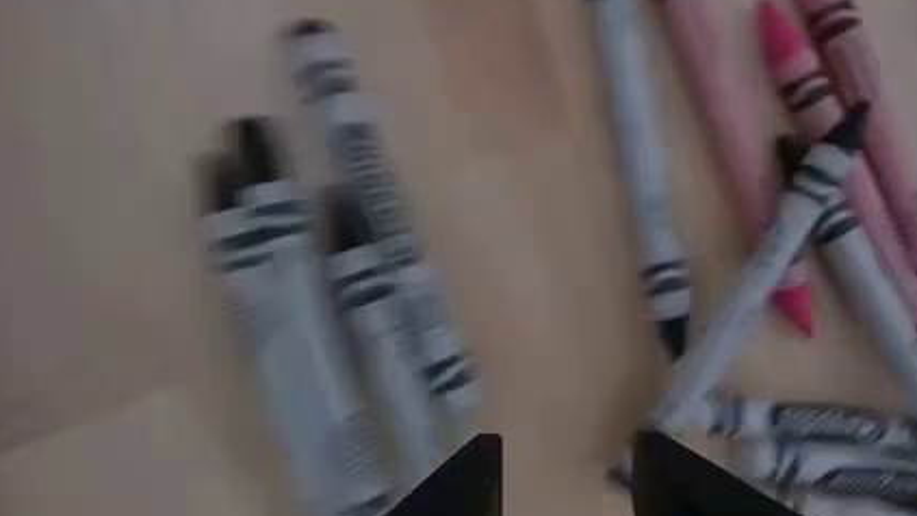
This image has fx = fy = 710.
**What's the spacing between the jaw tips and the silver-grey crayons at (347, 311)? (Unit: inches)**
About 2.2 in

